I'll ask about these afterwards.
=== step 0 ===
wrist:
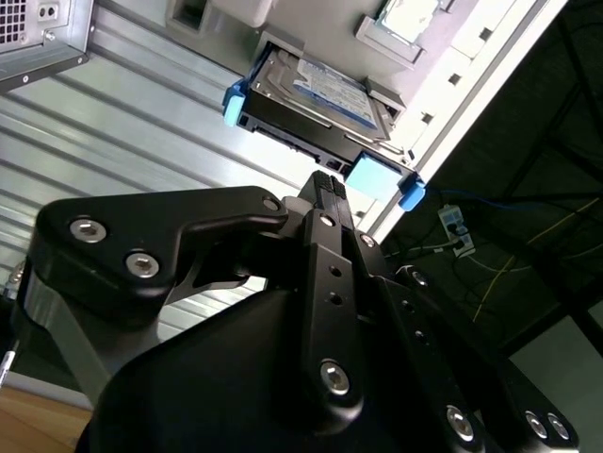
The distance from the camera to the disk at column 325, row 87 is 10.0 inches.
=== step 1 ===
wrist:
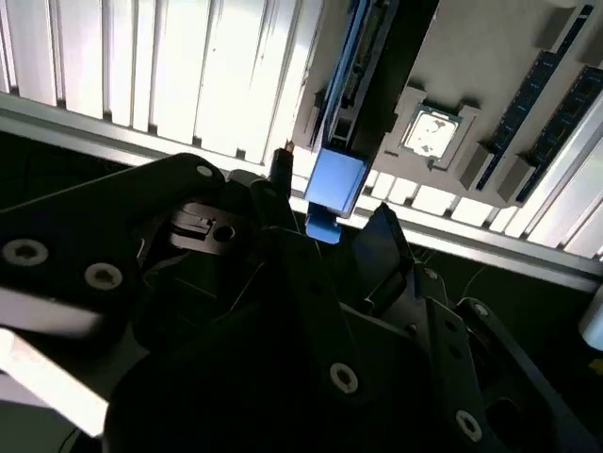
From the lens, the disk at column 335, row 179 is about 6.5 inches away.
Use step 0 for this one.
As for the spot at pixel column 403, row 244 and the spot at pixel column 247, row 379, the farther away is the spot at pixel column 403, row 244.
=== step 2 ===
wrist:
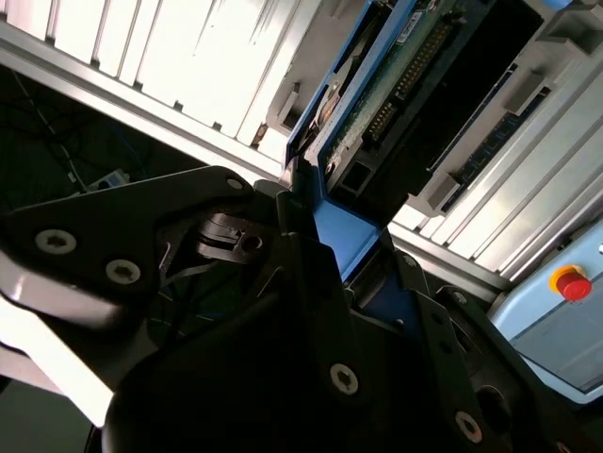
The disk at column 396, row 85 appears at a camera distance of 4.6 inches.
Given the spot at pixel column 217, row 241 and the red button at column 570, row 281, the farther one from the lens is the red button at column 570, row 281.
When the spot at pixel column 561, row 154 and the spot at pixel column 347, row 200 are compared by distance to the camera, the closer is the spot at pixel column 347, row 200.
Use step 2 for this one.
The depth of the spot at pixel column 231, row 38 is 12.7 inches.
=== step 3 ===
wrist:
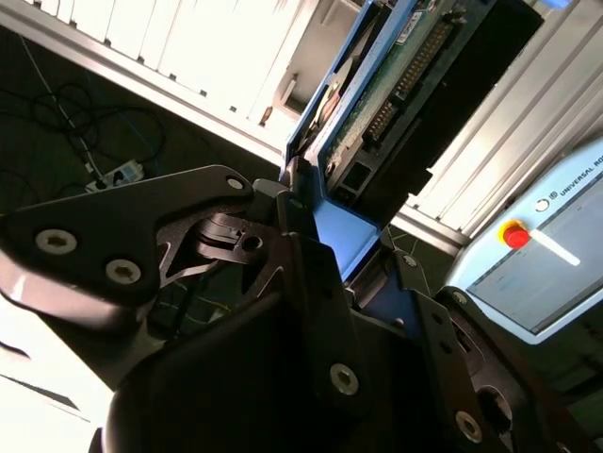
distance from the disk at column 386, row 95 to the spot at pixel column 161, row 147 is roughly 53.5 inches
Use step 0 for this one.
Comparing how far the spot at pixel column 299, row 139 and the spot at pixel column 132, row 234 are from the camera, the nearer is the spot at pixel column 132, row 234.
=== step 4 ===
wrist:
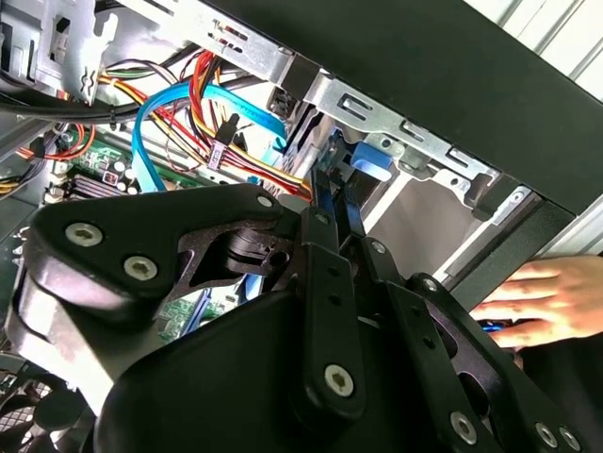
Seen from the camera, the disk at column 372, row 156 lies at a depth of 5.8 inches.
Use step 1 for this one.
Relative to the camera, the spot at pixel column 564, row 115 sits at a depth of 10.8 inches.
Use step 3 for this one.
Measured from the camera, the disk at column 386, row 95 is 4.8 inches away.
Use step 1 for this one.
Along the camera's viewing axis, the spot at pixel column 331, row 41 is 10.8 inches out.
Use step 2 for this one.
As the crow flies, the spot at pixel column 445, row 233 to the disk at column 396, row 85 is 13.1 inches.
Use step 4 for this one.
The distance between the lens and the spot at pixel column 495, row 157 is 5.3 inches.
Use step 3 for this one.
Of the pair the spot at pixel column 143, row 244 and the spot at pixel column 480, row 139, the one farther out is the spot at pixel column 480, row 139.
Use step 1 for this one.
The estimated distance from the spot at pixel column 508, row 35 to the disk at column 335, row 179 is 7.9 inches.
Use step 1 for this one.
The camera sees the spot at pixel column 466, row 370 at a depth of 3.2 inches.
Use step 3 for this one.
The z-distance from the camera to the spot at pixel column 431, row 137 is 4.6 inches.
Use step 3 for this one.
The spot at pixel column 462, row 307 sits 4.6 inches from the camera.
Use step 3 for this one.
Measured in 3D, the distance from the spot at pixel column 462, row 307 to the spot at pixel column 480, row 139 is 16.7 inches.
